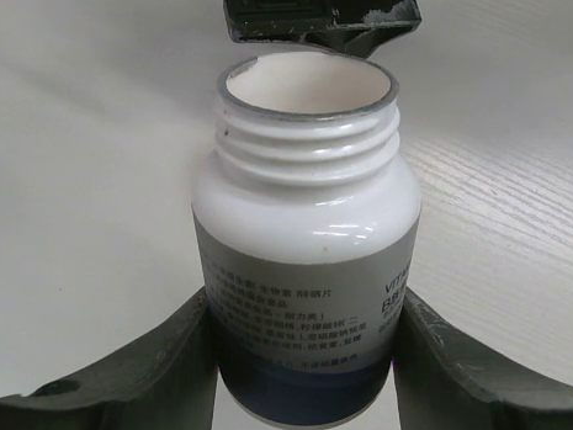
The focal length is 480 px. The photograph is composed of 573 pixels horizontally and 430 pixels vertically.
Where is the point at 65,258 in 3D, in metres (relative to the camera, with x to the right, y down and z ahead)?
(-0.154, 0.031, 0.345)

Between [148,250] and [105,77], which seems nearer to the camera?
[148,250]

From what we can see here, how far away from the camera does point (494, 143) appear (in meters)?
0.32

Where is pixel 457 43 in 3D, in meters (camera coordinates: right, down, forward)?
(0.118, -0.118, 0.329)

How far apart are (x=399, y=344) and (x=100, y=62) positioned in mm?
324

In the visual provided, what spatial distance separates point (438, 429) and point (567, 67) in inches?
12.39

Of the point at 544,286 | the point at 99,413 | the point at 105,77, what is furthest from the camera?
the point at 105,77

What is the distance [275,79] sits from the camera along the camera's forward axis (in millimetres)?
109

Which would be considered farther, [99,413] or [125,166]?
[125,166]

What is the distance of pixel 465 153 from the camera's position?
0.32 metres

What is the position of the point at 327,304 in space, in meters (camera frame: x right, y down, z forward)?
(0.008, 0.018, 0.098)

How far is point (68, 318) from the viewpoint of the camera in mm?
339

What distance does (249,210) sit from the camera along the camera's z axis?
93mm

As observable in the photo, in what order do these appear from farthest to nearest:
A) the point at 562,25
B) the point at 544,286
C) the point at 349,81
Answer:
the point at 562,25 > the point at 544,286 > the point at 349,81

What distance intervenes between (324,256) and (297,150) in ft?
0.07

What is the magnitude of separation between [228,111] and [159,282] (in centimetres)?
26.4

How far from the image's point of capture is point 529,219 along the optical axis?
1.006ft

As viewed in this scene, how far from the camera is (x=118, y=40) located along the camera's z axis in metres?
0.36

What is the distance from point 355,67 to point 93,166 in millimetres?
288

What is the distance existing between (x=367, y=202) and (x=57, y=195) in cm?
31.4

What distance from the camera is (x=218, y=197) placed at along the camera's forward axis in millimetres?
97

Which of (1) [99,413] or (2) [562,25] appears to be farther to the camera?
(2) [562,25]

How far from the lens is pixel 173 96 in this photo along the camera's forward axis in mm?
351
